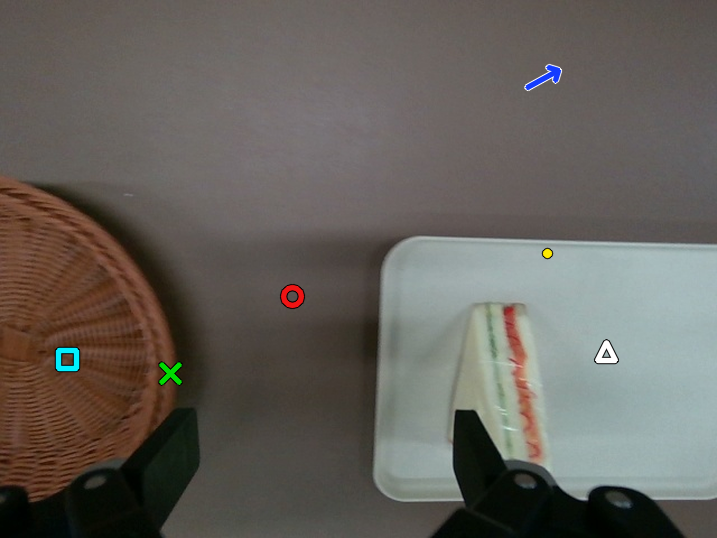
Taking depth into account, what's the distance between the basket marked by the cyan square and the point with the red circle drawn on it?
approx. 8.1 in
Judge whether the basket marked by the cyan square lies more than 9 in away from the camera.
yes
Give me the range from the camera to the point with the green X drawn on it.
approx. 13.5 in
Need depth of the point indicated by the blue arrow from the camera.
approx. 14.0 in
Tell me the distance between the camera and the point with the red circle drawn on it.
approx. 15.3 in
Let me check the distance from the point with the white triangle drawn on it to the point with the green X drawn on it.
approx. 15.3 in
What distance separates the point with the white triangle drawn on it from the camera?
approx. 16.1 in
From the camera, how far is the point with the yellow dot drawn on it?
approx. 15.2 in
